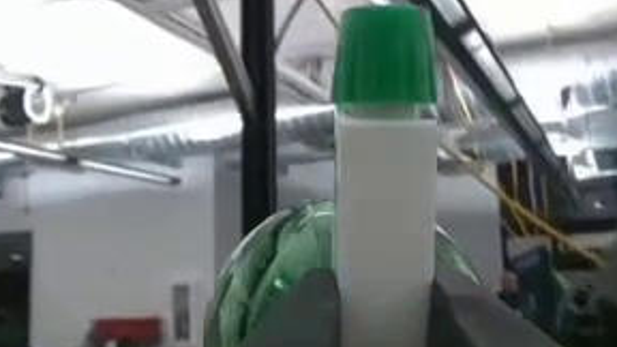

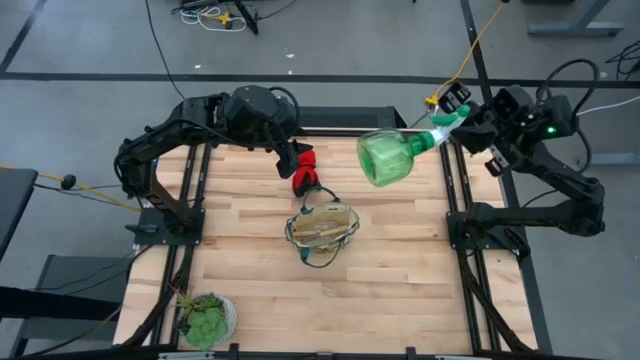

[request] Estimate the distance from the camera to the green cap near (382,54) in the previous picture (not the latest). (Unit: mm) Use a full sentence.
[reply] Along the camera's viewing axis, the green cap near (382,54) in the previous picture (not the latest) is 96 millimetres out.
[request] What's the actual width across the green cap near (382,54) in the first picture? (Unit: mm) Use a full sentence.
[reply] The real-world width of the green cap near (382,54) in the first picture is close to 13 millimetres.
